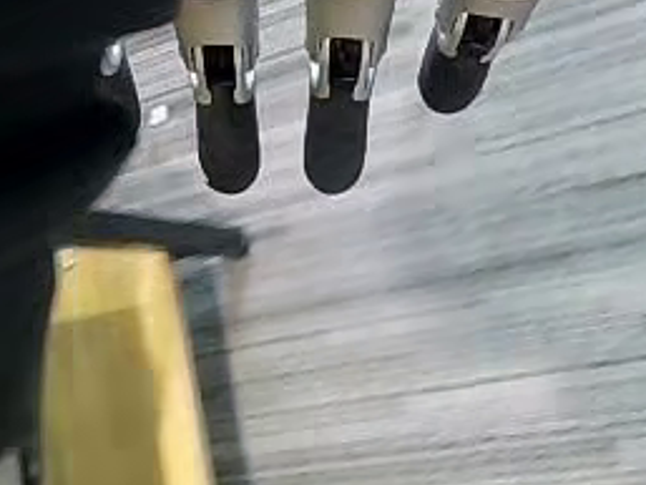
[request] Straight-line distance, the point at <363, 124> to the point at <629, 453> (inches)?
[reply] 18.5 inches.
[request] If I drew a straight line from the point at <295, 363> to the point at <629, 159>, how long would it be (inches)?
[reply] 12.2 inches.
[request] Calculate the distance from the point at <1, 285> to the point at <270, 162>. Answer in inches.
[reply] 23.9 inches.
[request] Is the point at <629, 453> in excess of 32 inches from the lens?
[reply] No.
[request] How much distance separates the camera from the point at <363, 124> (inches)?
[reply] 6.7 inches.
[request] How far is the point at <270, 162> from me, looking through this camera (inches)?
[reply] 25.9 inches.
